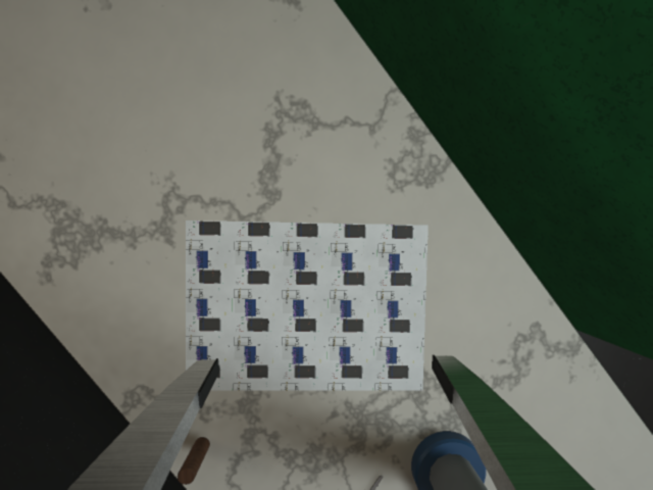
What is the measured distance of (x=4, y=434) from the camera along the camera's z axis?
553mm

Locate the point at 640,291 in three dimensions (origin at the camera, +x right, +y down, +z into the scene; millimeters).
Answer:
(634, 94, 717)

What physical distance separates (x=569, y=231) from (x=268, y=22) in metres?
0.744

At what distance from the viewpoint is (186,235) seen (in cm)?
43.0

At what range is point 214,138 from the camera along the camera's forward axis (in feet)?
1.397

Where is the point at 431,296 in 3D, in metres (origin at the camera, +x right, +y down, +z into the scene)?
(0.131, 0.065, 0.446)

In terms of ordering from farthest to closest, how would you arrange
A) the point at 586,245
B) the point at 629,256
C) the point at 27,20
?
the point at 586,245 → the point at 629,256 → the point at 27,20

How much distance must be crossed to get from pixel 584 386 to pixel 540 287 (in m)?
0.144

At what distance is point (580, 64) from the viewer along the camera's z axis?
1.662ft

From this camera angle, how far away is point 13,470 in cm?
53.2

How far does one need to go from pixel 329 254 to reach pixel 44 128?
36.7 cm

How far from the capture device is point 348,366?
0.446 metres

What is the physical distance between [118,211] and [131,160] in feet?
0.206

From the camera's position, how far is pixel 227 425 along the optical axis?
1.457 feet

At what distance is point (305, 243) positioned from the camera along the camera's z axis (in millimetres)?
436

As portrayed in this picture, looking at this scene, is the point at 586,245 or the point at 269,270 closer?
the point at 269,270

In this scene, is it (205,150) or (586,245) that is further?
(586,245)
